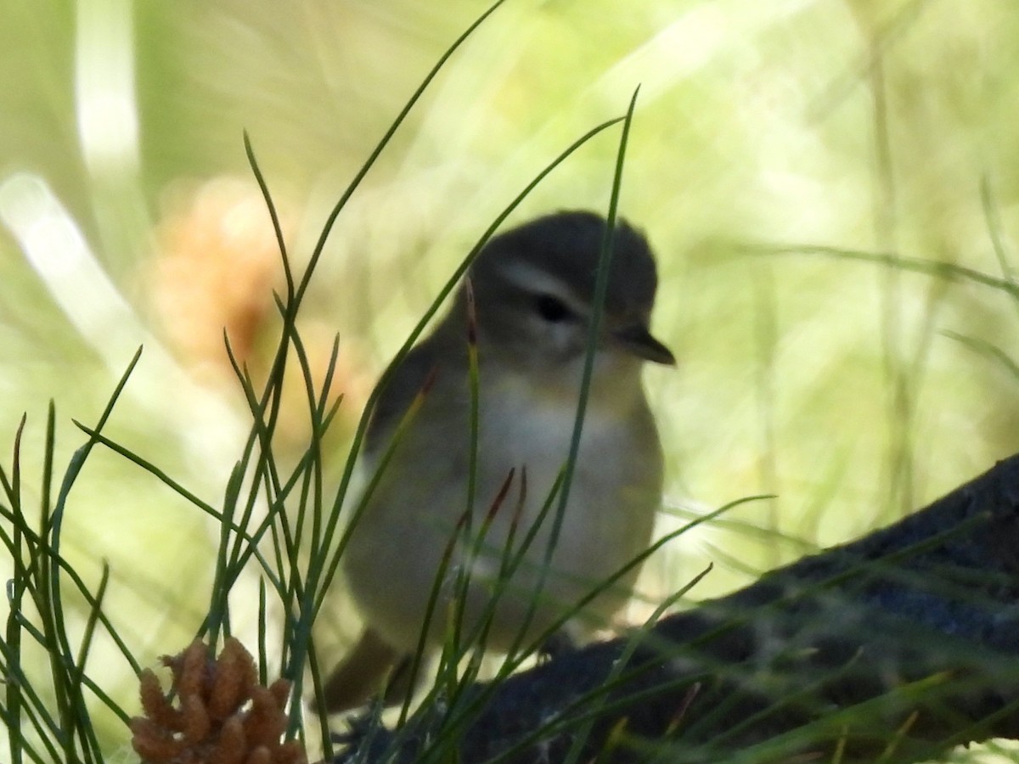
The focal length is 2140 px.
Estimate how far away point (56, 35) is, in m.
0.452
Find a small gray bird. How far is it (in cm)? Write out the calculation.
Pixel: (509, 452)
Opposite edges: (394, 701), (618, 224)
Size in the image = √((618 - 394)² + (701 - 224)²) = 527 px
True size ≈ 9.0 cm
Depth = focal length × true size / size in the image = 2140 × 9.0 / 527 = 36.5 cm
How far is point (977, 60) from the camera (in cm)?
38.6
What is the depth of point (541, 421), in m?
0.363
